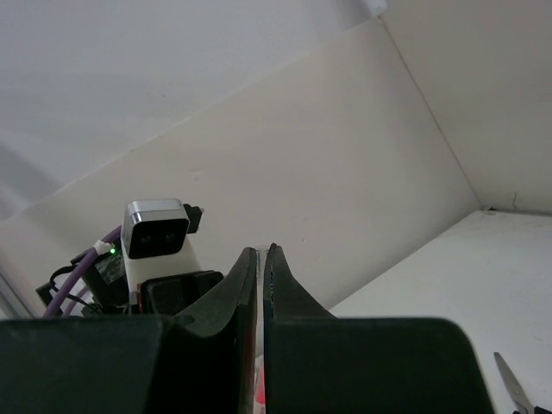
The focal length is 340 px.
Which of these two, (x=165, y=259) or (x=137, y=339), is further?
(x=165, y=259)

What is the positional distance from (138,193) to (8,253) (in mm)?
299

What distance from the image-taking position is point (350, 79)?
833 millimetres

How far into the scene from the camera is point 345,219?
0.842 meters

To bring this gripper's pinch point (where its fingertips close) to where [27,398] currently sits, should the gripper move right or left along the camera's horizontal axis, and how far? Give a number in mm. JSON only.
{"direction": "left", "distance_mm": 17}

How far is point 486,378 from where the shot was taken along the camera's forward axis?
434mm

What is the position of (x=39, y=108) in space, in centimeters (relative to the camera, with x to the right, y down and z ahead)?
(-52.0, -22.1, 73.4)

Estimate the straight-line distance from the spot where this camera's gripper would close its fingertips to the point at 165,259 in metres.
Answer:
0.145

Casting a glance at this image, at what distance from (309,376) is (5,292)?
35.35 inches

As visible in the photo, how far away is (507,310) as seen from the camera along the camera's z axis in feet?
1.690

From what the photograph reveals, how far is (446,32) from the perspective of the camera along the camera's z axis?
2.276 feet

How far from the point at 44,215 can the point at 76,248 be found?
98 mm

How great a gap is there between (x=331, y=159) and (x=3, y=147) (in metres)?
0.728

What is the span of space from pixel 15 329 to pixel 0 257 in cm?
89.7

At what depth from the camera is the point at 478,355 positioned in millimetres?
471

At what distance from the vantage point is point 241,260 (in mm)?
124

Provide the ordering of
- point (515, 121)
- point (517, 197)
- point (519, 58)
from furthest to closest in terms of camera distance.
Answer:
point (517, 197) → point (515, 121) → point (519, 58)

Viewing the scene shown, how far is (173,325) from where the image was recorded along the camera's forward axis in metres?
0.035

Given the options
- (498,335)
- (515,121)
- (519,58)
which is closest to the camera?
(498,335)

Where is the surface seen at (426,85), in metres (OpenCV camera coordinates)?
(0.366, -0.304, 0.832)

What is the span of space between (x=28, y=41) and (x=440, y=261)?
1.012 metres

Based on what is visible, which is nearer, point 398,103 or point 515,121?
point 515,121

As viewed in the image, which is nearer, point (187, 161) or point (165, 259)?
point (165, 259)

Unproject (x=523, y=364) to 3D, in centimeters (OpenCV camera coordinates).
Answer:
(30.9, 19.5, 42.5)

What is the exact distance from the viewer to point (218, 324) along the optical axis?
2.68 inches

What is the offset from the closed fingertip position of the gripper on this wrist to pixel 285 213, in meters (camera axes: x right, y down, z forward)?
(0.023, -0.010, 0.669)

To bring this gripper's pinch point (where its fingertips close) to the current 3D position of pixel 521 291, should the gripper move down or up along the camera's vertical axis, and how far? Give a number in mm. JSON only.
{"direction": "down", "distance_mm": 111}
